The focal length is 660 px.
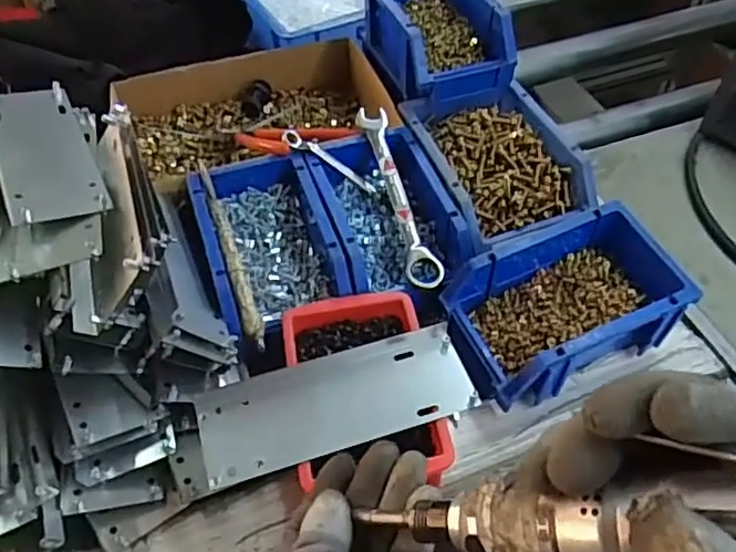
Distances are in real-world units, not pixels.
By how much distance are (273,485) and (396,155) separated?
1.008 feet

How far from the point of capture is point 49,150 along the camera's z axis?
0.49 meters

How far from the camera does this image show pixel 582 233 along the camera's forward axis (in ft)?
1.74

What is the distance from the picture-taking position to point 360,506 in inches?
12.88

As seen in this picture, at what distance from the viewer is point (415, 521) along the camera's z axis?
0.945 feet

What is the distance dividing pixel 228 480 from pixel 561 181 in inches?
14.57

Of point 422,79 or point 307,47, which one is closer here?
point 422,79

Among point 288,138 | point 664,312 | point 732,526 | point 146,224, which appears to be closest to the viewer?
point 732,526

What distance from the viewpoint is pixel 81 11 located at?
28.19 inches

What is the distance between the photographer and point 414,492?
0.32 m

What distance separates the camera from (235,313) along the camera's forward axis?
0.49 meters

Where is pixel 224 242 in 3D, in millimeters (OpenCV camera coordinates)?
(-114, -26, 525)

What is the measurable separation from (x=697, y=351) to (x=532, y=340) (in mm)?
140

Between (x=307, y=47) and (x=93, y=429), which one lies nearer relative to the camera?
(x=93, y=429)

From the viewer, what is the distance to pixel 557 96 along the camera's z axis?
1.17 m

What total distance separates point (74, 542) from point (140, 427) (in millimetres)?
83

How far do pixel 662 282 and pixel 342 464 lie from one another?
0.965 feet

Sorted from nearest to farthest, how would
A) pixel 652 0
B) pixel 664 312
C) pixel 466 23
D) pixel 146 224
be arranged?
pixel 146 224 → pixel 664 312 → pixel 466 23 → pixel 652 0

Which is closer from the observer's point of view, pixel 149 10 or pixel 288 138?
pixel 288 138

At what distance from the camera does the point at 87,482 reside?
44.1cm

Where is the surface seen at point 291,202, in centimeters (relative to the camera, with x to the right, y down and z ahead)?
(-6.8, -6.5, 59.1)

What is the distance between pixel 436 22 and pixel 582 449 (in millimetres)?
546

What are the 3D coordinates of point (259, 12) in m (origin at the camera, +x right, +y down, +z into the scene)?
(-0.126, -0.307, 0.773)
